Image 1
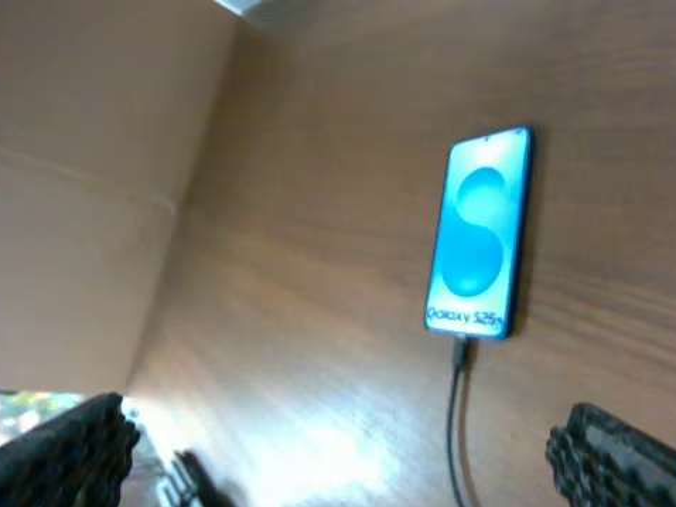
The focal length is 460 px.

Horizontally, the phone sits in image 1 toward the right.
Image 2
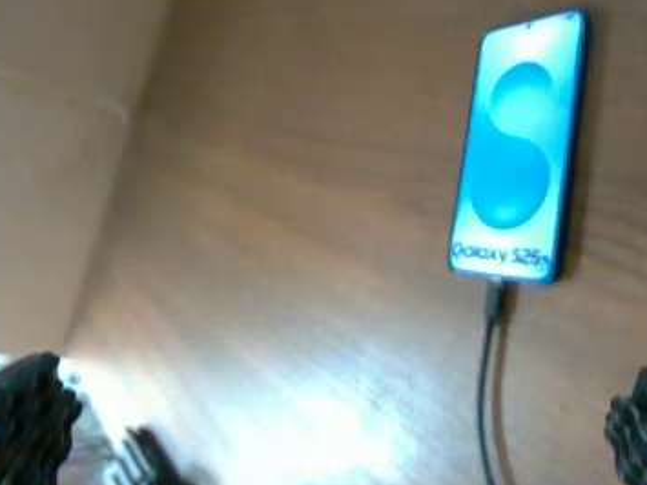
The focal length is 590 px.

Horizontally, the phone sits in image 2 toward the right.
